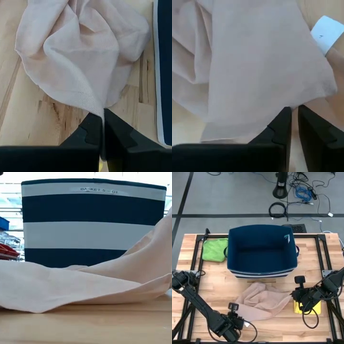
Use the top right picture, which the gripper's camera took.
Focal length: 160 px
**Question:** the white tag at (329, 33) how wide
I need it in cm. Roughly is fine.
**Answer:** ~3 cm

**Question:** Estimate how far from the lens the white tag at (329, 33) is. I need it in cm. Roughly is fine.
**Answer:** ~15 cm

